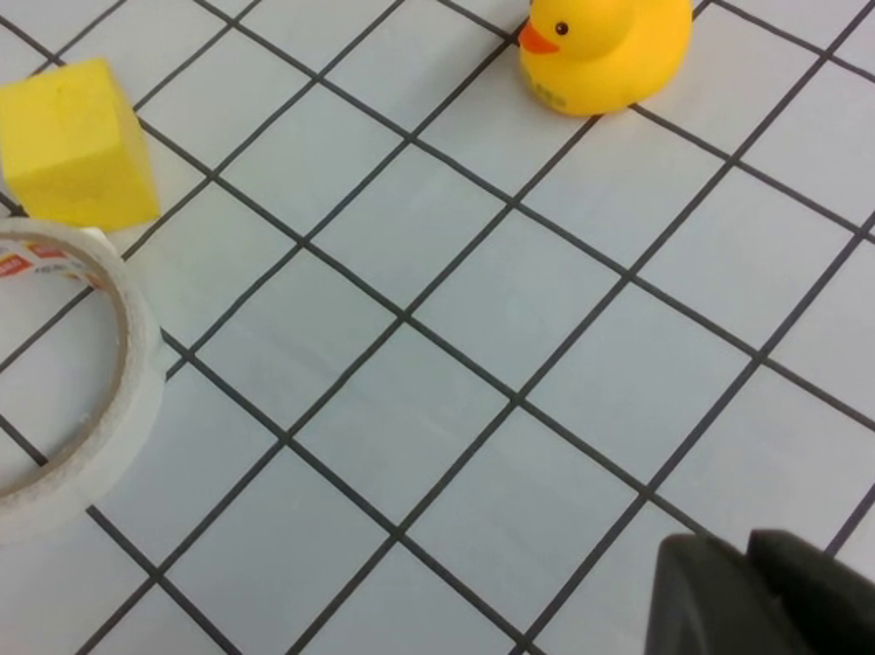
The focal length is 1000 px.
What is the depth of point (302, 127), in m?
0.310
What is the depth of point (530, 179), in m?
0.289
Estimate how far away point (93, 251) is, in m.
0.277
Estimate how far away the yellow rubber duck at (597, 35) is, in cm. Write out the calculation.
Actual span ≈ 4.8 cm
Opposite edges: (526, 18), (683, 56)
Span in the image = √((683 - 526)² + (56 - 18)²) = 162 px
Distance from the camera = focal length · actual span / span in the image = 1000 · 4.8 / 162 = 29.6 cm
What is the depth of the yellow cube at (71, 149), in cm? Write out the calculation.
Actual span ≈ 4.5 cm
Opposite edges: (52, 70), (91, 227)
Span in the image = √((91 - 52)² + (227 - 70)²) = 162 px
Distance from the camera = focal length · actual span / span in the image = 1000 · 4.5 / 162 = 27.8 cm
